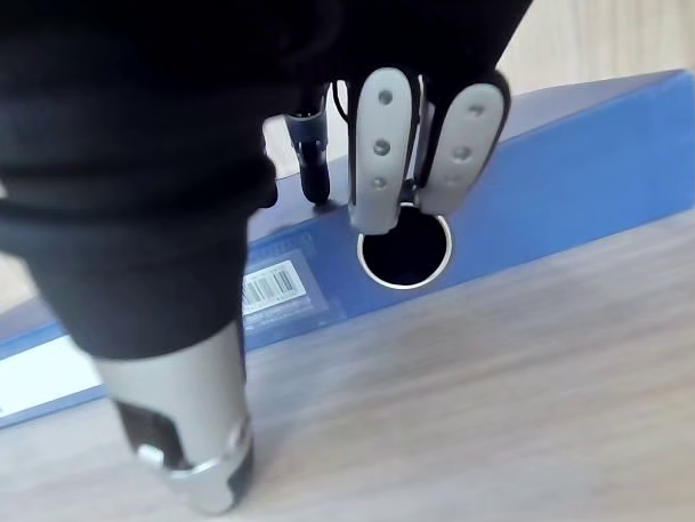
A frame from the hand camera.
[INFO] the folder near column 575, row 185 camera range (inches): 5.2
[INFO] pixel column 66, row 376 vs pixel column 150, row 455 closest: pixel column 150, row 455
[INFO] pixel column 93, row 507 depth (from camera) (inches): 3.8
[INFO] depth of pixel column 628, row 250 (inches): 5.0
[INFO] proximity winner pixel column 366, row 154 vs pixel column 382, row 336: pixel column 366, row 154
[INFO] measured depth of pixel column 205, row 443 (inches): 2.8
